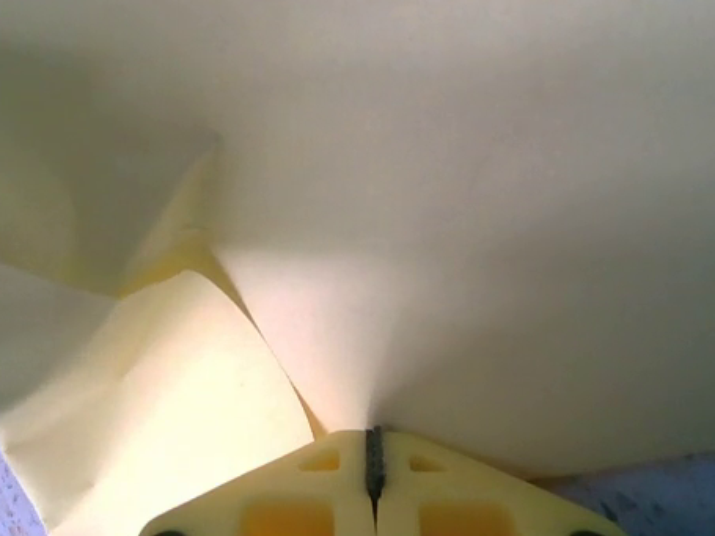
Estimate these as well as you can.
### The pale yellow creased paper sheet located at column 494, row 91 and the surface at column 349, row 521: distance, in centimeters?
5.3 cm

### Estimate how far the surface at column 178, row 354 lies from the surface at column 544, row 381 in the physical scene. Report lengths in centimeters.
7.0 cm

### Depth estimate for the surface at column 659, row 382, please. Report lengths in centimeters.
6.9 cm

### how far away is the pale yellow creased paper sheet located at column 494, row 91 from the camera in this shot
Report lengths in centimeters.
7.5 cm

